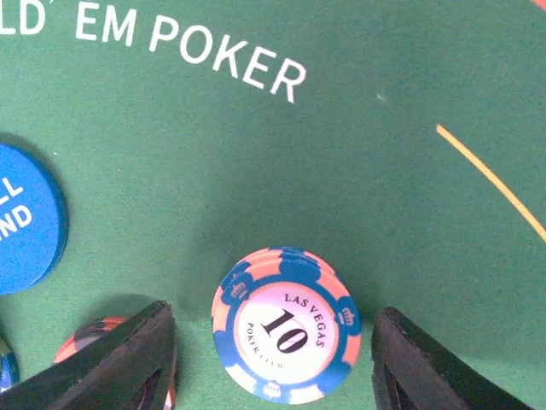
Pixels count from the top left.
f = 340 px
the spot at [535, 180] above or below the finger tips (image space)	Above
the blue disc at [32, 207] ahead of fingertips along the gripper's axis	0.7 inches
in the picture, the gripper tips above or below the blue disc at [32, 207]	Below
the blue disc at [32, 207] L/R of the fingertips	Left
